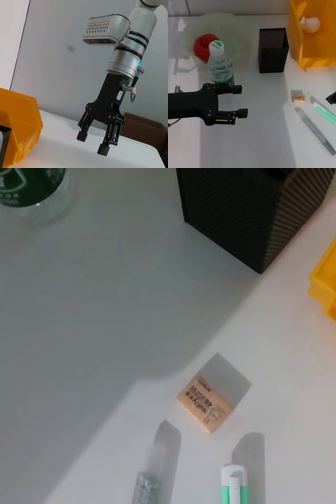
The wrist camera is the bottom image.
| the spot at (89,201) farther than the pen holder at (256,209) by (centimeters) | 9.7 |
| depth order the spot at (212,332) vs the spot at (323,299) - farther | spot at (212,332) |
| Distance (the pen holder at (256,209), the eraser at (212,402)) (centimeters) | 11.6 |
| point-to-point distance the spot at (256,276)–the spot at (219,248) (centimeters) | 3.3 |
| the spot at (323,299) to the spot at (212,332) straight line (centimeters) | 7.6 |
